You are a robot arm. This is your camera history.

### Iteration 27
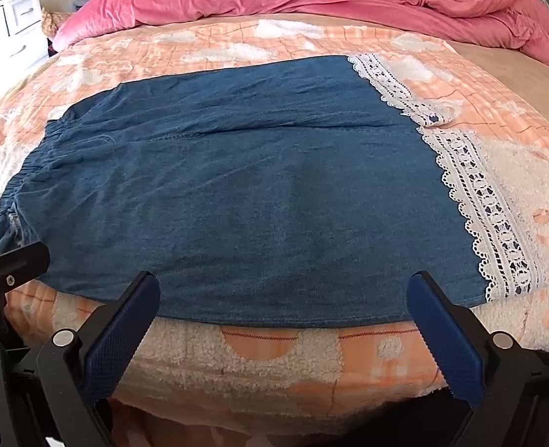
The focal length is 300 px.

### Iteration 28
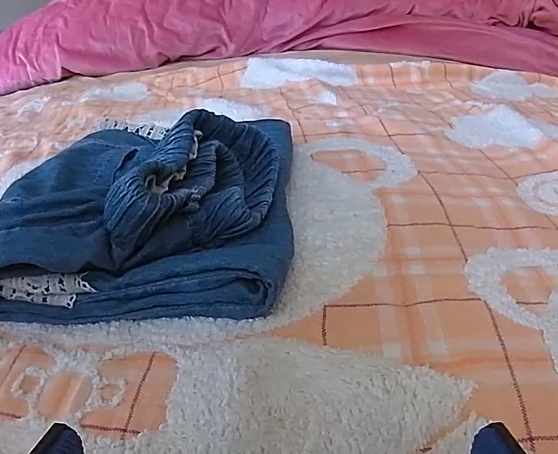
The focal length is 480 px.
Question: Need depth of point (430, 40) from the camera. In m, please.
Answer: 0.75 m.

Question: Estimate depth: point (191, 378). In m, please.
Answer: 0.19 m.

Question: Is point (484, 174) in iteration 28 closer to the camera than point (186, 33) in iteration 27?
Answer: Yes.

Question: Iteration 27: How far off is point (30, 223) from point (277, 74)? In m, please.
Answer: 0.36 m.

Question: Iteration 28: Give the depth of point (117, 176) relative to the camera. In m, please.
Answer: 0.29 m.

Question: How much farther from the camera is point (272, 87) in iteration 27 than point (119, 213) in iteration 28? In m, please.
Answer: 0.15 m.

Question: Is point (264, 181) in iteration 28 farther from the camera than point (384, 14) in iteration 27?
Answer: No.

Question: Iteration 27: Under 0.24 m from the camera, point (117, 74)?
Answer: No.

